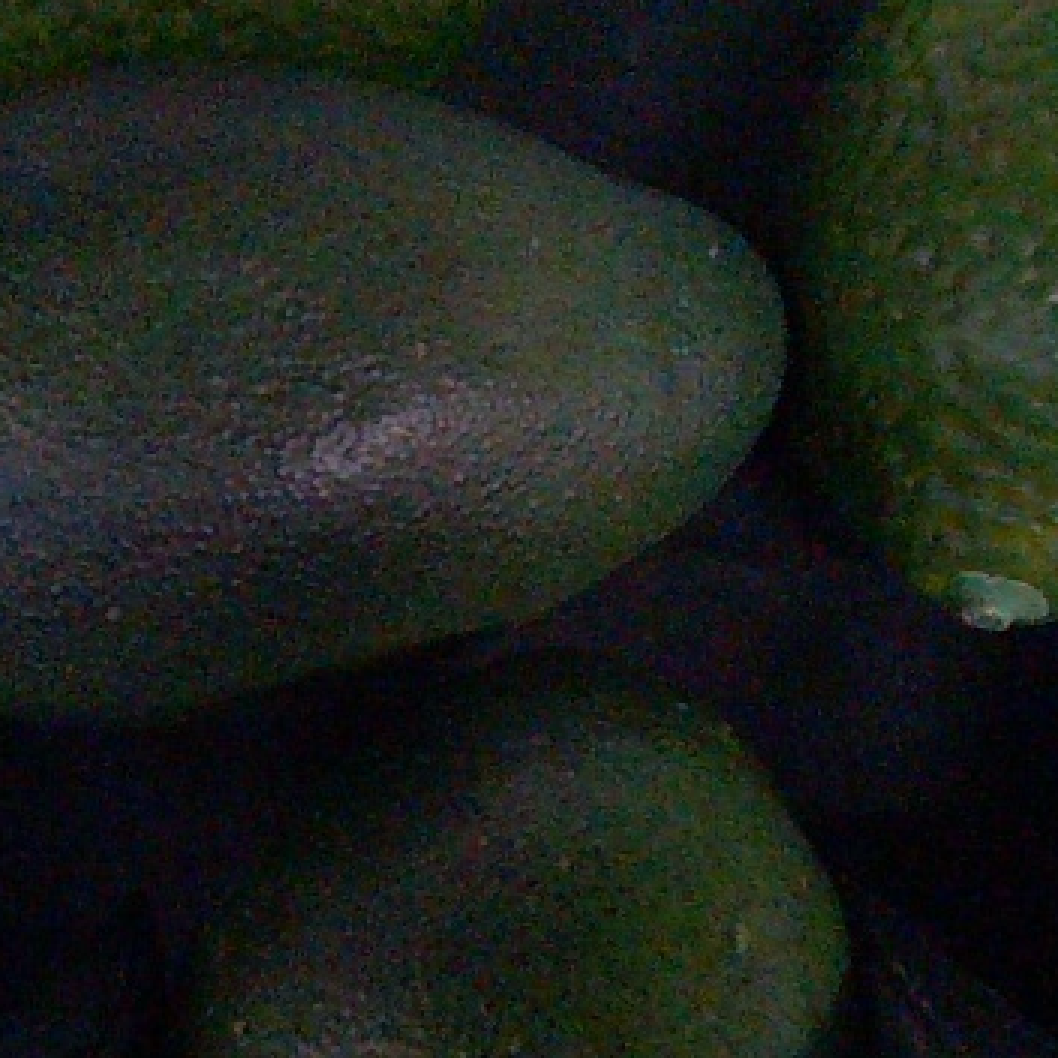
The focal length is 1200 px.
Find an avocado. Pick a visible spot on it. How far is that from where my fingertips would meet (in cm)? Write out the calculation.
Where the fingertips would meet: at (453, 926), depth: about 10.0 cm
Avocado: at (241, 386), depth: about 8.1 cm
Forward = object depth - fingertip depth = 8.1 - 10.0 = -1.9 cm
Right of the fingertips: about -1.6 cm
Down from the fingertips: about -4.1 cm
Straight-line distance = sqrt(forward^2 + right^2 + down^2) = sqrt((-1.9)^2 + (-1.6)^2 + (-4.1)^2) = 4.8 cm
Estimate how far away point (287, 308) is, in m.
0.082
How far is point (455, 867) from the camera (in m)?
0.082
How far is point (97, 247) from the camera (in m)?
0.083
